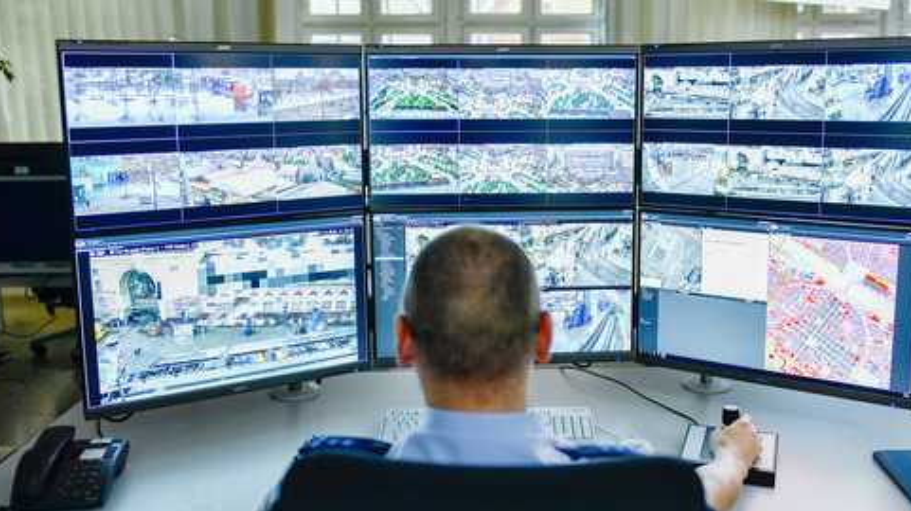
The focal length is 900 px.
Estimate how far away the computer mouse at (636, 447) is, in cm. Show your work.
Opposite edges: (620, 442), (655, 450)
Actual size ≈ 6.8 cm
Size in pixels = √((655 - 620)² + (450 - 442)²) = 36 px
Depth = focal length · actual size / size in pixels = 900 · 6.8 / 36 = 170.0 cm
